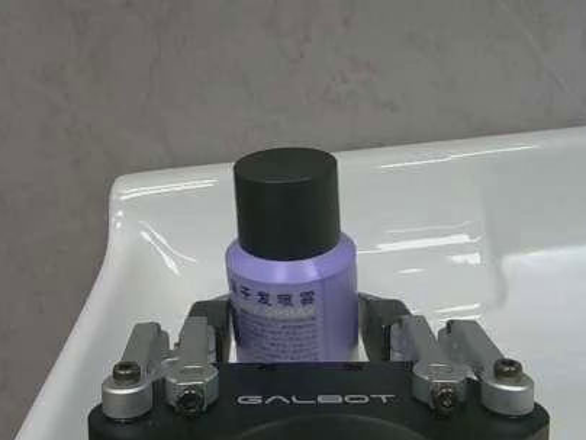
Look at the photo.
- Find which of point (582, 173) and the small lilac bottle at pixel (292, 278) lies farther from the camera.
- Point (582, 173).
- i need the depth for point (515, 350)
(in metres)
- 0.287 metres.
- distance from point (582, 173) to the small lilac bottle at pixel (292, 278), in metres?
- 0.233 metres.
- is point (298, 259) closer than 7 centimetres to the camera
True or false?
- False.
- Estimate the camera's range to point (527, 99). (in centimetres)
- 34.1 centimetres.
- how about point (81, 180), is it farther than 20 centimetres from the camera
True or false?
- True.
